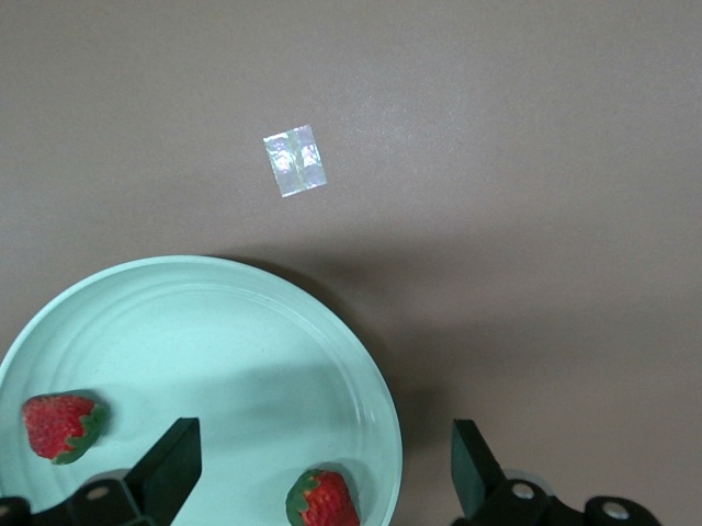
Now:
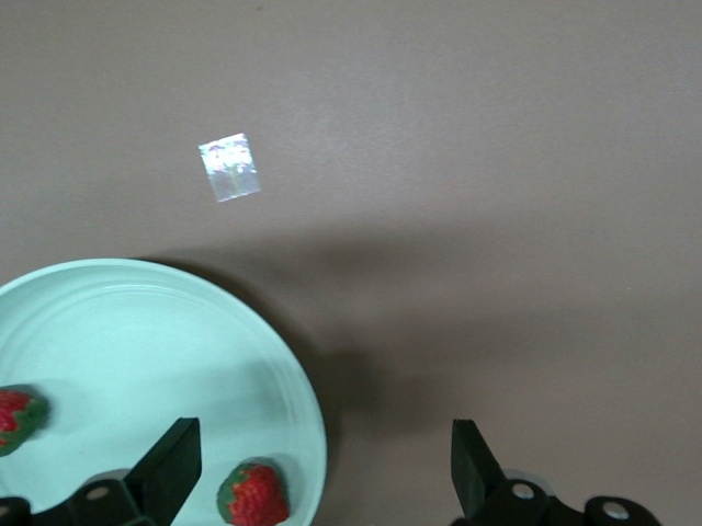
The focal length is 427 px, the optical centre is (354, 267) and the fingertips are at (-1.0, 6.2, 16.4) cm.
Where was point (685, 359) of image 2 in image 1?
out of view
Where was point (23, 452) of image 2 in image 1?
[85, 459]
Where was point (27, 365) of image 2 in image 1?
[89, 369]
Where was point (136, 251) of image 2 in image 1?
[198, 249]
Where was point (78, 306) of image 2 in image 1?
[140, 307]
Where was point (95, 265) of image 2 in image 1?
[163, 263]
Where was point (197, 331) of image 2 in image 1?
[262, 331]
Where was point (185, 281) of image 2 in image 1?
[252, 278]
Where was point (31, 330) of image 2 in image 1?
[93, 333]
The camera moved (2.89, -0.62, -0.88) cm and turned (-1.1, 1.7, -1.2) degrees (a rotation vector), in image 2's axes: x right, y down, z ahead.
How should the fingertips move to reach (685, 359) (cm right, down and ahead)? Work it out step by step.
Match in image 1: out of view, so can't triangulate
Estimated depth ≈ 23.8 cm
Right of the camera ≈ 18.7 cm
Down from the camera ≈ 5.2 cm
From the fingertips = (right, down, depth) − fingertips = (18.7, 5.2, 23.8) − (-1.0, 6.2, 16.4) = (19.7, -1.0, 7.4) cm
Between the fingers? no
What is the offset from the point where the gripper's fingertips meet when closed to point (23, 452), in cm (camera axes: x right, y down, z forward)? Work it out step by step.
Match in image 1: (85, 459)
Lens distortion: small
Corrected for the turn = (85, 459) rotated by (1.1, -1.7, 1.2) degrees = (65, 447)
Shift in x = 65 − 23 = 42 px
Pixels from centre = 65 − 354 = -289 px
Depth = (focal length × move right − pixels from centre × move ahead) / shift = (427 × 2.89 − (-289) × (-0.88)) / 42 = (1234.03 − 254.32) / 42 = 979.71 / 42 = 23.3 cm
Right of the camera ≈ -18.3 cm
Down from the camera ≈ 10.1 cm
From the fingertips = (right, down, depth) − fingertips = (-18.3, 10.1, 23.3) − (-1.0, 6.2, 16.4) = (-17.3, 3.9, 6.9) cm
Between the fingers? no
